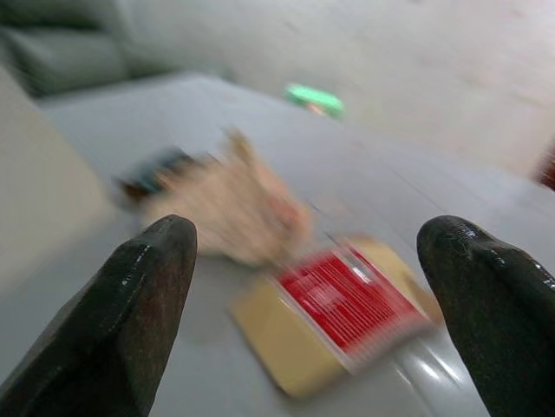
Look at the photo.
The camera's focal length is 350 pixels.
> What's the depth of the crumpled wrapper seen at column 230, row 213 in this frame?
Around 25.2 cm.
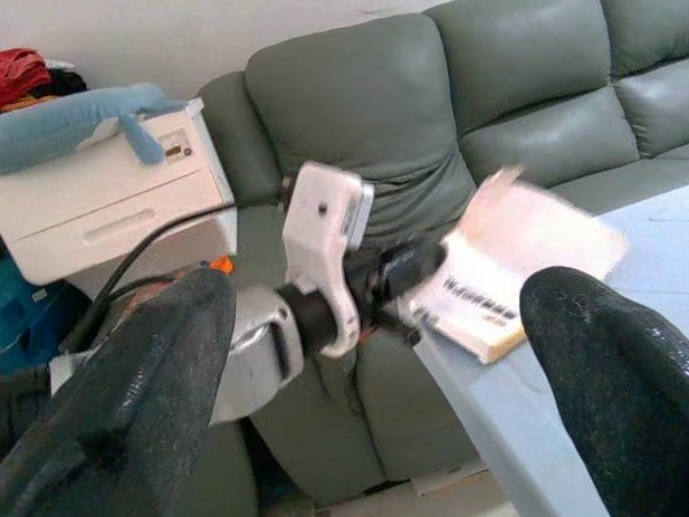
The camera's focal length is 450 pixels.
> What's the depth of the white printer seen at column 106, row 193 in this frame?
Around 86.6 cm.
